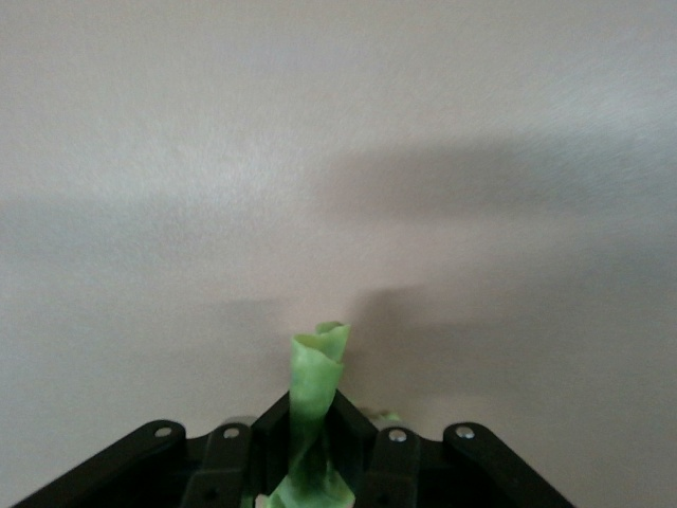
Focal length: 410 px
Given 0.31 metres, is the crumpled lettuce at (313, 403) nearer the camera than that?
Yep.
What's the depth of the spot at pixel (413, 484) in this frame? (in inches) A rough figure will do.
3 inches.
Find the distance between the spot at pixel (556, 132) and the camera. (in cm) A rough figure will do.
16 centimetres.
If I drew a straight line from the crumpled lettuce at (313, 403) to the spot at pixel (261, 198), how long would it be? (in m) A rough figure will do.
0.09 metres.
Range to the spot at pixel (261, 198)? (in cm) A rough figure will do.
17 centimetres.
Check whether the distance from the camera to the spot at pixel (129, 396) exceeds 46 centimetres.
Nope.
